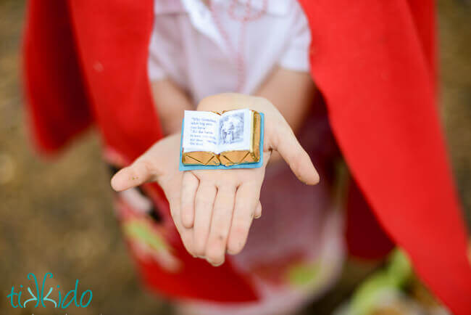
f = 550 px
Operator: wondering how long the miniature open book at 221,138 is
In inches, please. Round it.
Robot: 2
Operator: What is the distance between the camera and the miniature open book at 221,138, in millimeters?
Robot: 401
